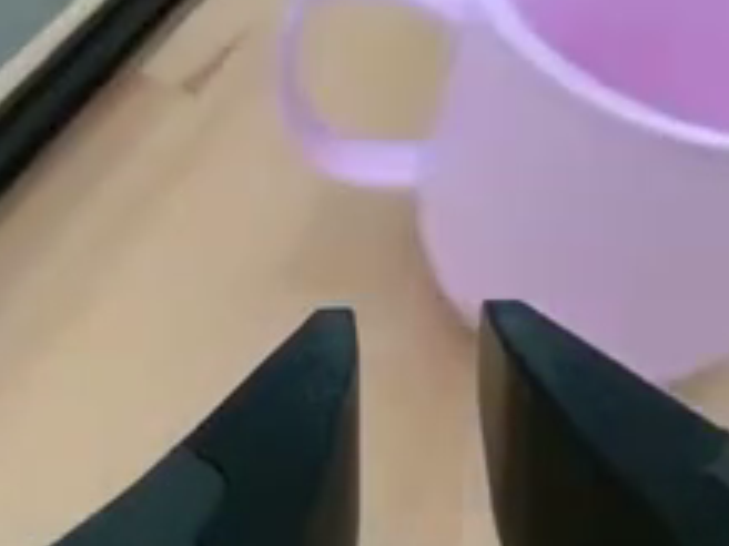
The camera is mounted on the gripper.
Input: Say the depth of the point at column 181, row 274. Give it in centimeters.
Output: ~42.7 cm
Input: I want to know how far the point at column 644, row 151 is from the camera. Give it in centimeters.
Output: ~17.9 cm
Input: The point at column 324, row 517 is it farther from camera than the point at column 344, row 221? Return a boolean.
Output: False
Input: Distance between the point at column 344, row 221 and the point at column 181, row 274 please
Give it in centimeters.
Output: ~7.3 cm
